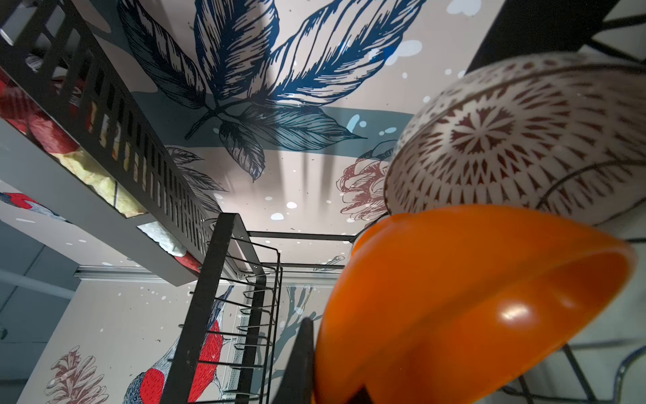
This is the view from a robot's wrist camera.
depth order pixel [472, 142] vs pixel [164, 225] - farther ... pixel [164, 225]
nearest pick (pixel [108, 122], pixel [342, 138]) ... pixel [108, 122]
depth reading for pixel [405, 105] ... 297 mm
depth reading for pixel [115, 298] ... 758 mm
true distance pixel [405, 105] to pixel [108, 122] ... 314 mm
pixel [418, 206] range from camera ... 153 mm
